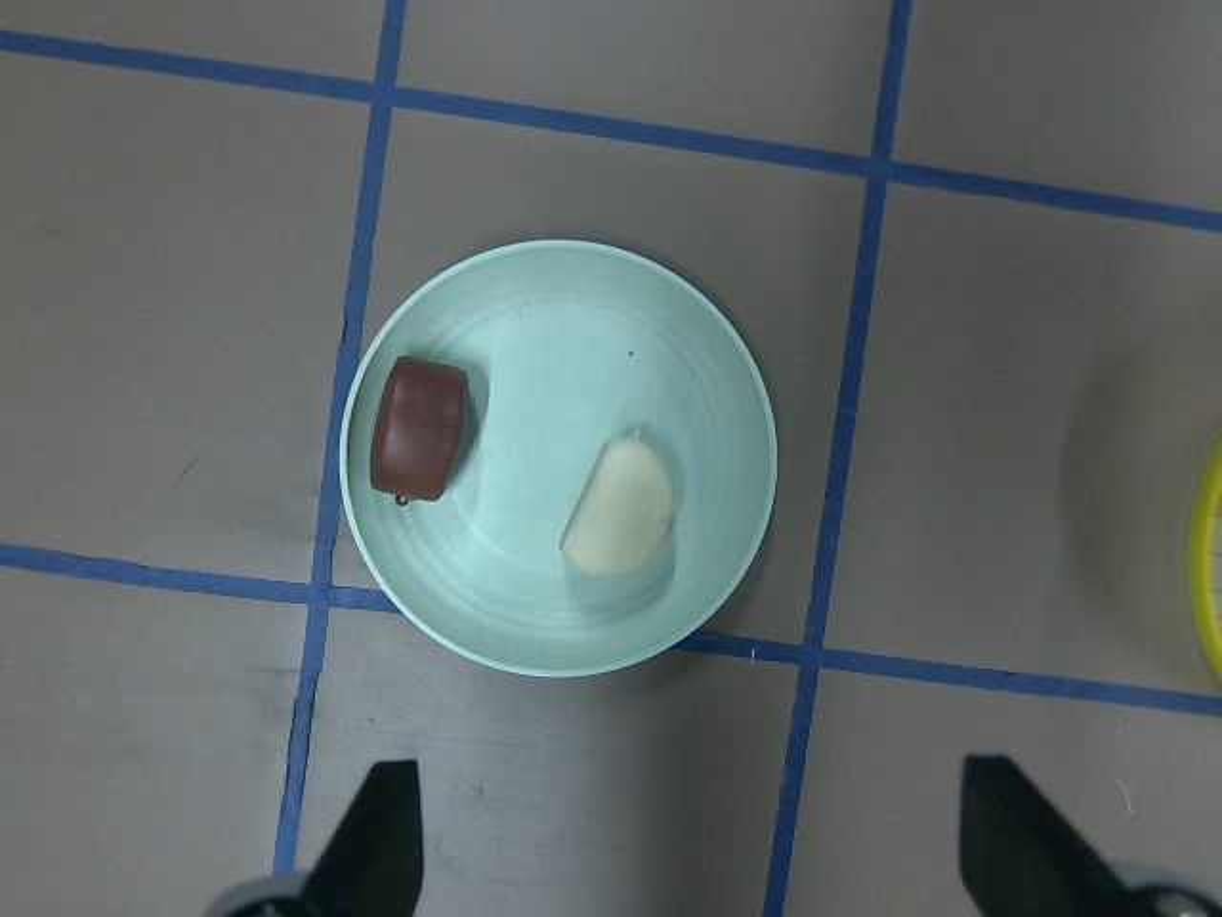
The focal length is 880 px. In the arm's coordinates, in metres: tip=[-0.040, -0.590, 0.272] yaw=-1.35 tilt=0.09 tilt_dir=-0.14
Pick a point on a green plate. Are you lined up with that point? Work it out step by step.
Green plate: pixel (583, 344)
Where the gripper would land: (629, 577)
Offset right in the picture ≈ -0.020 m
Offset up in the picture ≈ 0.108 m
Picture right, in the arm's axes = (cos(yaw), sin(yaw)) = (cos(-1.35), sin(-1.35)) = (0.219, -0.976)
Picture up, in the arm's axes = (-sin(yaw), cos(yaw)) = (0.976, 0.219)
Move = offset right × picture right + offset up × picture up = -0.020 × (0.219, -0.976) + 0.108 × (0.976, 0.219) = (0.101, 0.043) m
Goal = tip + move = (-0.040, -0.590) + (0.101, 0.043) = (0.061, -0.547) m
Length of the move = √(0.101² + 0.043²) = 0.110 m
Lined up (within 0.02 m)? 0.110 ≥ 0.02, so no
